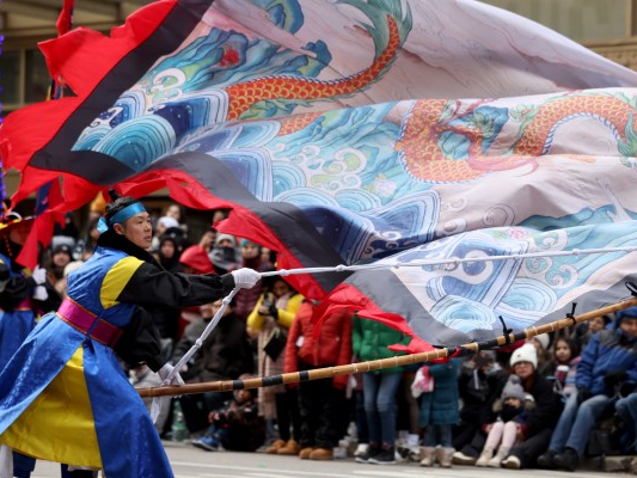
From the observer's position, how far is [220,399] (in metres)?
15.3

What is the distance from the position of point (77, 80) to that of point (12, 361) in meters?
1.65

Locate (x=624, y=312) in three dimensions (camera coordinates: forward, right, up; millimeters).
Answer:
(13589, 2649, -636)

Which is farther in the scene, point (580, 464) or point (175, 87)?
point (580, 464)

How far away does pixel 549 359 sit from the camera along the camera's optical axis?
1437cm

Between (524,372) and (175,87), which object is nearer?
(175,87)

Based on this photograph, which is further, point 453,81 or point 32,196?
point 32,196

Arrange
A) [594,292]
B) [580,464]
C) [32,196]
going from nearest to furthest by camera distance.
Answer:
[594,292]
[580,464]
[32,196]

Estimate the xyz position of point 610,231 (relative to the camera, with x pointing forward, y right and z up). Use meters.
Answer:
(8.05, 1.49, 0.04)

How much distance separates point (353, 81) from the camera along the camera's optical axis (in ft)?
29.3

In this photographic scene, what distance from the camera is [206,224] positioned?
2413 centimetres

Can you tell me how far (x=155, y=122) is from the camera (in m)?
8.86

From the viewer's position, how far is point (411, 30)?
8.86 meters

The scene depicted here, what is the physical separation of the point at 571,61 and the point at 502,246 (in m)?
1.54

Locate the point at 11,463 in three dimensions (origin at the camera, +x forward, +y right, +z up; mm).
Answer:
(8300, -1617, -1180)

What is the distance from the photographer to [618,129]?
8420mm

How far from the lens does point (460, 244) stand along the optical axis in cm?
797

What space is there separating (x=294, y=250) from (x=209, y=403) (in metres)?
7.37

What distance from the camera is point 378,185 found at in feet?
27.7

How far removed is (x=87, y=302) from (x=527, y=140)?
2.49 metres

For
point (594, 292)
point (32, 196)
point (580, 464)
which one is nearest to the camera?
point (594, 292)

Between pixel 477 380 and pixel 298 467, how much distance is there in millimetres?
1962

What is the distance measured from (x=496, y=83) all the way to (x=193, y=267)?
7.16 m
